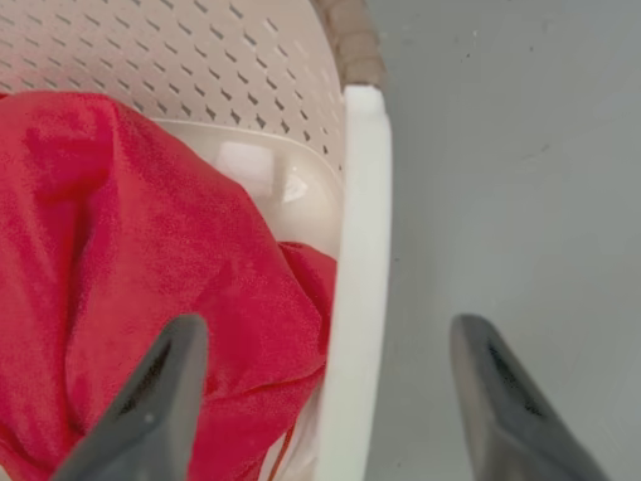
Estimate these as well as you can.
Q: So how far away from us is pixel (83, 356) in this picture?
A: About 9.8 in
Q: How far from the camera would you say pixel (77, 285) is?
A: About 10.4 in
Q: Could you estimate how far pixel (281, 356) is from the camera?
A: About 10.0 in
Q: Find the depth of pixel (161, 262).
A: About 9.8 in
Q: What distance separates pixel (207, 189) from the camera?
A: About 10.3 in
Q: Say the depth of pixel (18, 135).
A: About 10.3 in
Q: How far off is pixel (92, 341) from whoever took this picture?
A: About 9.8 in
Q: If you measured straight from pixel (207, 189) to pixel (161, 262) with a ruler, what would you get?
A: About 1.4 in
